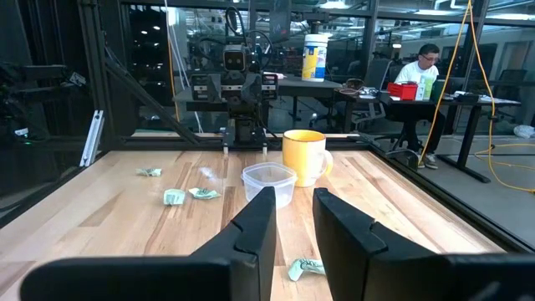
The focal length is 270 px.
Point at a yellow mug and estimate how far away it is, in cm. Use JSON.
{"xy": [305, 154], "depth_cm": 52.0}
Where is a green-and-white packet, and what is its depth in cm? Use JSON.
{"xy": [303, 264], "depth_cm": 33.8}
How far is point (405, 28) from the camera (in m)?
3.61
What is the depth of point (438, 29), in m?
3.58
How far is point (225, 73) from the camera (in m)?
0.58
